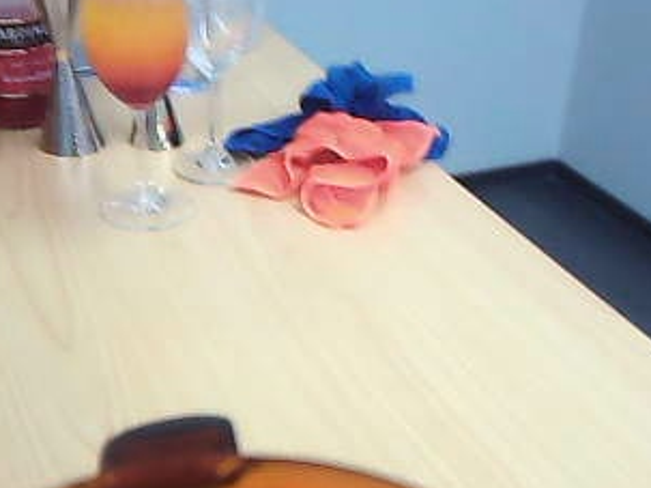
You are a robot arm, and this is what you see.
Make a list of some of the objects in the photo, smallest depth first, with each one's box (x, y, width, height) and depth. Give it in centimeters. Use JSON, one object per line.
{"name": "coral cloth", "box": [234, 112, 206, 116], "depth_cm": 84.0}
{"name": "metal jigger", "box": [131, 95, 54, 55], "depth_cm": 90.2}
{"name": "blue cloth", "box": [226, 62, 223, 97], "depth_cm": 93.0}

